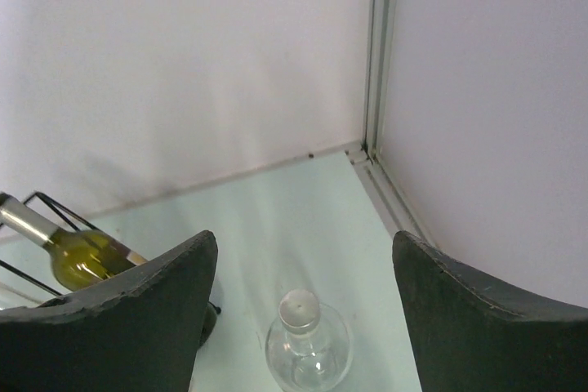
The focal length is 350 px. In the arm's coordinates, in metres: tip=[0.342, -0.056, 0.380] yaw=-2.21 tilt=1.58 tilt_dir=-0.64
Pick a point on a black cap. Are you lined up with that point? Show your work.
Black cap: pixel (2, 198)
Where the gripper would land, going straight down: (329, 377)
Gap right in the picture ≈ -0.345 m
Gap up in the picture ≈ 0.160 m
Picture right, in the arm's axes = (cos(yaw), sin(yaw)) = (cos(-2.21), sin(-2.21)) = (-0.597, -0.803)
Picture up, in the arm's axes = (-sin(yaw), cos(yaw)) = (0.803, -0.597)
Move = gap right * picture right + gap up * picture up = -0.345 * (-0.597, -0.803) + 0.160 * (0.803, -0.597) = (0.334, 0.182) m
Goal = tip + move = (0.342, -0.056) + (0.334, 0.182) = (0.676, 0.126) m
Length of the move = sqrt(0.334^2 + 0.182^2) = 0.380 m
Lined up (within 0.02 m)? 0.380 >= 0.02, so no
